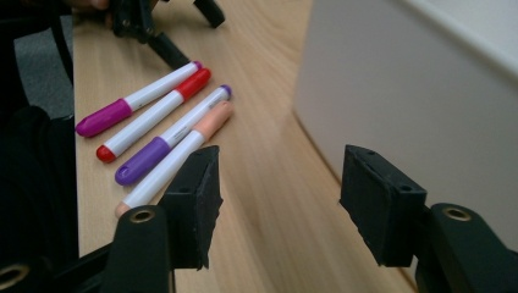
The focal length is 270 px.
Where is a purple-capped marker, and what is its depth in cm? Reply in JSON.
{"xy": [144, 160], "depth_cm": 20.9}
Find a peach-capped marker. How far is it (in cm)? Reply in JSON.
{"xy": [143, 193], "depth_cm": 19.5}
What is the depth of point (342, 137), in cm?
19.2
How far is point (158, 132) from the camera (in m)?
0.24
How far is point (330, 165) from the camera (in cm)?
22.4
